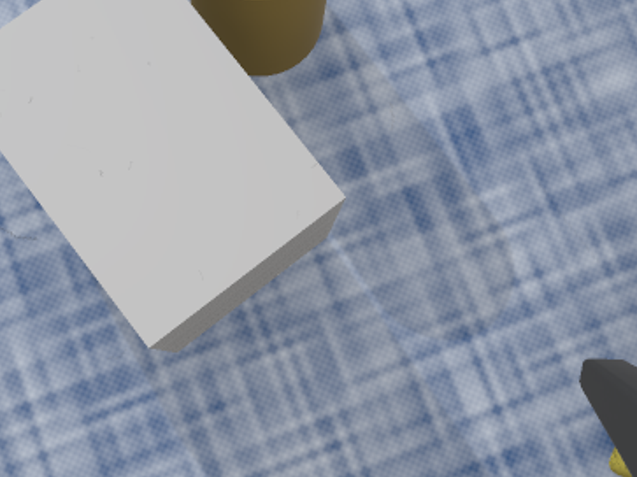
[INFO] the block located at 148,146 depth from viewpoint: 0.176 m
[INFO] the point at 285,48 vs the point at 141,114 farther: the point at 285,48
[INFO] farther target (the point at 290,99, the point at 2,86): the point at 290,99
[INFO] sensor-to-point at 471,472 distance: 0.222 m
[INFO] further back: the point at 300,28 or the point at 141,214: the point at 300,28
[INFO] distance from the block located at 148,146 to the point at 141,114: 0.008 m
